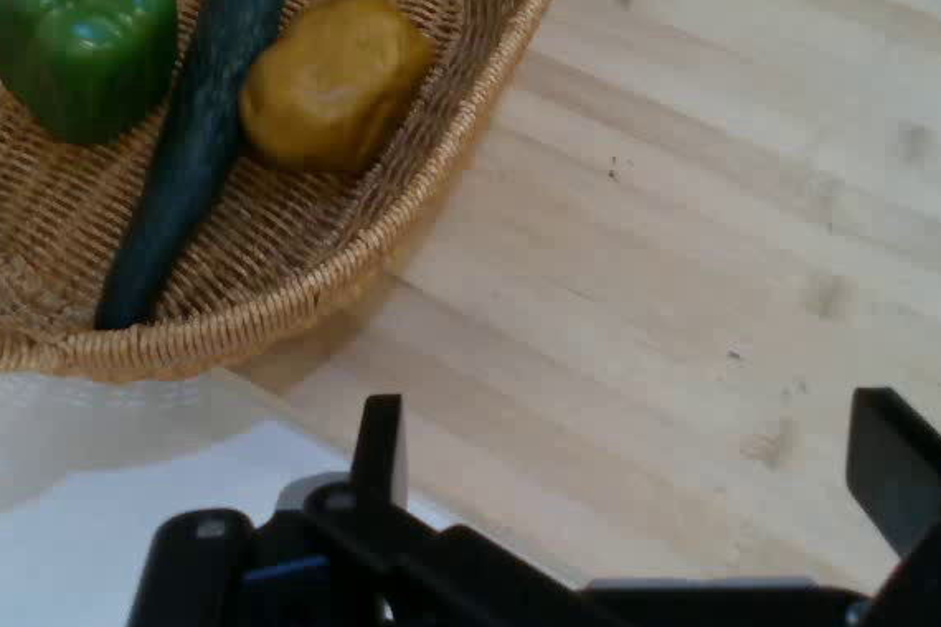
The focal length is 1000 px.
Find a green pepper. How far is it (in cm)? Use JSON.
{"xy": [80, 28], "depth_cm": 38.6}
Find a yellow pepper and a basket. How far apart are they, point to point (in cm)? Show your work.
Yellow pepper: at (332, 80), depth ~ 40.7 cm
Basket: at (7, 330), depth ~ 34.2 cm
Offset in the image plane ~ 14.2 cm
Depth offset = 40.7 - 34.2 = 6.5 cm
Straight-line distance = sqrt(offset in the image plane**2 + depth offset**2) = sqrt(14.2**2 + 6.5**2) = 15.6 cm
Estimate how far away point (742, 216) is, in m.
0.448
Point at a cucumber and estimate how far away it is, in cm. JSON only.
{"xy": [215, 86], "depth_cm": 42.3}
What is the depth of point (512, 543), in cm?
37.7
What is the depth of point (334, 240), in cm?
42.6
